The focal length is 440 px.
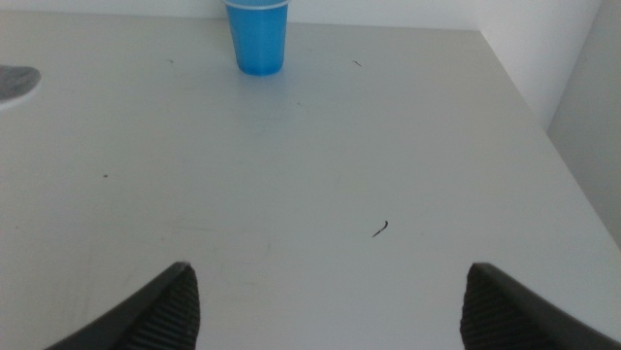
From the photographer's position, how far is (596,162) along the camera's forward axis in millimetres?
541

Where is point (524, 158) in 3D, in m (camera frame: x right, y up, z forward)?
(0.184, 0.015, 0.368)

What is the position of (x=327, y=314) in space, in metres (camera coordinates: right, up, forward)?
(0.013, -0.077, 0.247)

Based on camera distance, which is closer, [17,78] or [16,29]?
[17,78]

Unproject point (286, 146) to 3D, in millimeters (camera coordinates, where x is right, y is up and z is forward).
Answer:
(-15, 26, 374)

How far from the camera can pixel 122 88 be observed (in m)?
0.45

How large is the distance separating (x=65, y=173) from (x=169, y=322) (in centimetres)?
29.0

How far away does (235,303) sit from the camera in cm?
25.1

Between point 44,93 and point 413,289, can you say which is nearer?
point 413,289

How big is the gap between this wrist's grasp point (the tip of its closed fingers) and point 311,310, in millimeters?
137

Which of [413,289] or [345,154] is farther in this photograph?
[345,154]

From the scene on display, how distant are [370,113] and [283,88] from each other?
0.317 ft

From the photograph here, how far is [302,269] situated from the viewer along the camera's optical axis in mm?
271

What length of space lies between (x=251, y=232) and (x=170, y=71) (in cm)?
26.5

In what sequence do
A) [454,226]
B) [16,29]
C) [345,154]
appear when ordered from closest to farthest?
[454,226] → [345,154] → [16,29]

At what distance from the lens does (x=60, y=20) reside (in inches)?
23.14

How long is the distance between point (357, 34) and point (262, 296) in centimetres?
42.0

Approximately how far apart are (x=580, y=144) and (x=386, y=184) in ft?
1.25

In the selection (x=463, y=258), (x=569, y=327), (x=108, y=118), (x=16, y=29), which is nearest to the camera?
(x=569, y=327)

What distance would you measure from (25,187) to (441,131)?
0.34 meters

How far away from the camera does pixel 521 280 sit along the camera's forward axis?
0.27 meters

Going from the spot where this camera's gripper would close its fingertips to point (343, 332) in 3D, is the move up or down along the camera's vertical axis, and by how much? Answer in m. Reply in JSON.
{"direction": "down", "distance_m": 0.052}

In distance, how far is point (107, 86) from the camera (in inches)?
17.71

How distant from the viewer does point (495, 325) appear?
0.330ft

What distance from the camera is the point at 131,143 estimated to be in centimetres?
37.1

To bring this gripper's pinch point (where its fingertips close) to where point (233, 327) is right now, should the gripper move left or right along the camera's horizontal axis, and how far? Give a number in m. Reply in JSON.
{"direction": "left", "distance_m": 0.046}

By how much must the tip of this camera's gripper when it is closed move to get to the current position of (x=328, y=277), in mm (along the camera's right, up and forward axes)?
(8, -29, 148)
